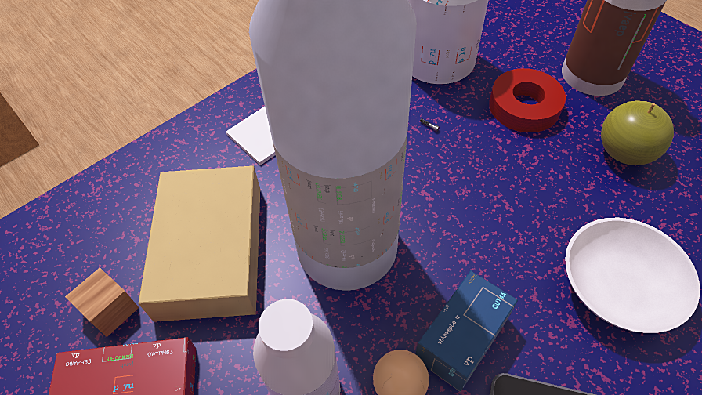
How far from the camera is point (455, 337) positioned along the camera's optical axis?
0.392 m

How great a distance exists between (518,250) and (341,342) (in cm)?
17.1

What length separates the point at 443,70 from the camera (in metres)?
0.564

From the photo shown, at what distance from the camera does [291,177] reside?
0.346 meters

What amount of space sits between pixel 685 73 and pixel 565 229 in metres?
0.257

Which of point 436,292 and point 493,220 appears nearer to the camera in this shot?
point 436,292

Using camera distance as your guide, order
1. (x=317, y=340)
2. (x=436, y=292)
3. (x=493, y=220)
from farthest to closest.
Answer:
1. (x=493, y=220)
2. (x=436, y=292)
3. (x=317, y=340)

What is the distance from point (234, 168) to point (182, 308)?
0.129 meters

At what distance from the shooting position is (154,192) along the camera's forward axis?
0.517 meters

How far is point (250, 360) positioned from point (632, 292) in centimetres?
30.9

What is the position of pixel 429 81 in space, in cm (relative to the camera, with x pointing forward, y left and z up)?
(57.9, -8.3, 12.3)

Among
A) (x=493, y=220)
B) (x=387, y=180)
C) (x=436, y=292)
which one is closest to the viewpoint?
(x=387, y=180)

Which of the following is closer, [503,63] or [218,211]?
[218,211]

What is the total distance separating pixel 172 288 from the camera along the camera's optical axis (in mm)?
418

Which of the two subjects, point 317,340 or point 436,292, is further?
point 436,292

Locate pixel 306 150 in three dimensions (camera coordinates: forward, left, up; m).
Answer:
(0.311, 0.025, 0.026)

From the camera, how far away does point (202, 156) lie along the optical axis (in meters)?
0.540

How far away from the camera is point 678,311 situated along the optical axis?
41.8 cm

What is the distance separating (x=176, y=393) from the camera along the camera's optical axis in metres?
0.386

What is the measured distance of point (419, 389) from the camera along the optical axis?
37.6 cm

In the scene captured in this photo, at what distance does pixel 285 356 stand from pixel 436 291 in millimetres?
184

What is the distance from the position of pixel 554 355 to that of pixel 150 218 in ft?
1.190

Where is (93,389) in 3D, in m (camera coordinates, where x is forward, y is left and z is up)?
(0.389, 0.182, -0.136)
